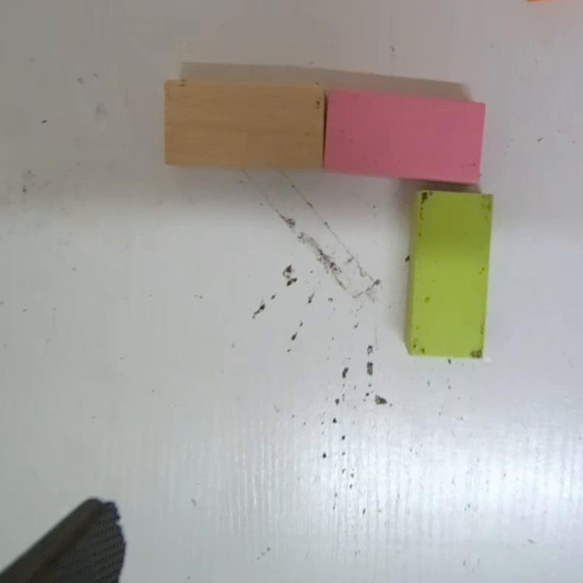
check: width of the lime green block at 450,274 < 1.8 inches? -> yes
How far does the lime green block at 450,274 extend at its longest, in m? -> 0.060 metres
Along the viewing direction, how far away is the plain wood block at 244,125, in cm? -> 18.4 centimetres
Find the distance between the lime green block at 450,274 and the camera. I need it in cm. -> 18.9 centimetres
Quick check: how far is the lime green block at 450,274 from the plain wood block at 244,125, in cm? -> 9.3 centimetres
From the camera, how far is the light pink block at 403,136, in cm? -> 18.5 centimetres
